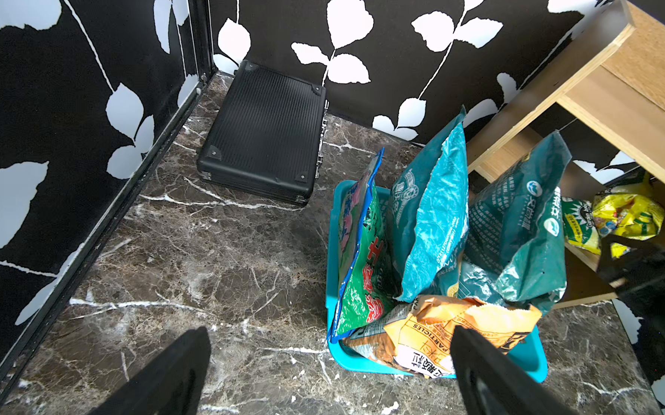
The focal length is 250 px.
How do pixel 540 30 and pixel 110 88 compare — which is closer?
pixel 110 88

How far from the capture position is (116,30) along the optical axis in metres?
0.345

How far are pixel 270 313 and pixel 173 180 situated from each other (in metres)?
0.273

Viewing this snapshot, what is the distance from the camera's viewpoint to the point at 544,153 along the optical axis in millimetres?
304

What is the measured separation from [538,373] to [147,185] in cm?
66.7

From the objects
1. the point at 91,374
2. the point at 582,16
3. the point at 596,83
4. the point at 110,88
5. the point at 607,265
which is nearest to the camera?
the point at 91,374

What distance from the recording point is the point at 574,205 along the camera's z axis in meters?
0.433

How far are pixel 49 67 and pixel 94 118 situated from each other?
0.274ft

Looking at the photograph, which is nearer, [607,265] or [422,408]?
[607,265]

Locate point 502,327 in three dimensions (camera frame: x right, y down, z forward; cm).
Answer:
(14.2, 9.4, 21.4)

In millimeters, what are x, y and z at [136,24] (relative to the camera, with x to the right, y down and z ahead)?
(-303, -267, 377)

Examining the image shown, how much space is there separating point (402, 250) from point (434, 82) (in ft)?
1.588

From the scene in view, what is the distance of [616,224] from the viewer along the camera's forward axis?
0.400 meters

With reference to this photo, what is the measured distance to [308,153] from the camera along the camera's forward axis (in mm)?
484

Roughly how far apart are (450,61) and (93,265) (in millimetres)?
722

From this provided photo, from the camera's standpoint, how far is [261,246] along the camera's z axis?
435mm

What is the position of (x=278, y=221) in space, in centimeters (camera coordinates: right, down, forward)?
(-10.0, 2.3, 46.7)

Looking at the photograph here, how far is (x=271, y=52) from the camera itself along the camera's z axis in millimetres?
570

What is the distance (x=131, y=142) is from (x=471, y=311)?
0.558 metres

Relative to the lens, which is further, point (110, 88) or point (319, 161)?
point (319, 161)

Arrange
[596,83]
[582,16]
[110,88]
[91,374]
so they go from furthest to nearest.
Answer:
[582,16], [596,83], [110,88], [91,374]

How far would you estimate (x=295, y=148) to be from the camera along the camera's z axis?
480 mm

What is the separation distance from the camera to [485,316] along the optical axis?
20.8 centimetres
